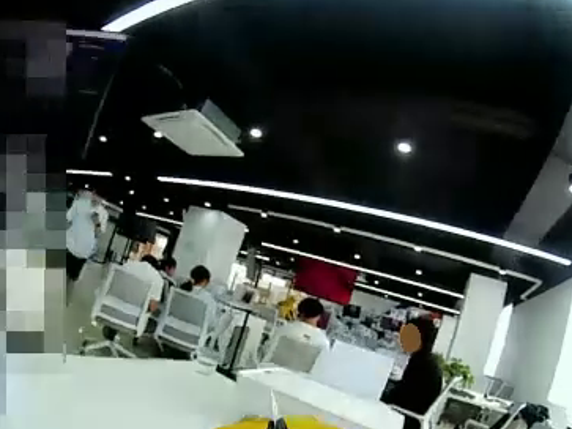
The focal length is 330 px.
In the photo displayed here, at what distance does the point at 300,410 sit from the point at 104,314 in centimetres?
243.1

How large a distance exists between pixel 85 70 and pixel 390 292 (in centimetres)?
536.9

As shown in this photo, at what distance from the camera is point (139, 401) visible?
2.101ft

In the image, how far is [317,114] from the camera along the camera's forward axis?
3192 millimetres

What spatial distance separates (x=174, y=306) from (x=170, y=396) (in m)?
2.34

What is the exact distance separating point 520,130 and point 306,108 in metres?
2.00

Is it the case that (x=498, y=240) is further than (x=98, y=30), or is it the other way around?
(x=498, y=240)

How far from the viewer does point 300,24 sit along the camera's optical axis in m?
2.20

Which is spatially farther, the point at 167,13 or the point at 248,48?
the point at 248,48

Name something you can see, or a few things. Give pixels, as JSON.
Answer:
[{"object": "printer", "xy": [325, 393]}]

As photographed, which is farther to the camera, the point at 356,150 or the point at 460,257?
the point at 460,257

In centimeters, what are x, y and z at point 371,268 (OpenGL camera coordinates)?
(140.6, -87.0, -529.8)

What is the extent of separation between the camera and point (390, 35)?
203.0 cm

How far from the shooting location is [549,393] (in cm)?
264.1

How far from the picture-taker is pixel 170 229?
5.27 metres

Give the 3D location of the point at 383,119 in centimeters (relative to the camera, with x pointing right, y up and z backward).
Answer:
(89.7, 90.6, -291.2)

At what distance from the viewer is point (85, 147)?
0.73 m

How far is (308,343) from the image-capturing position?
2.48m
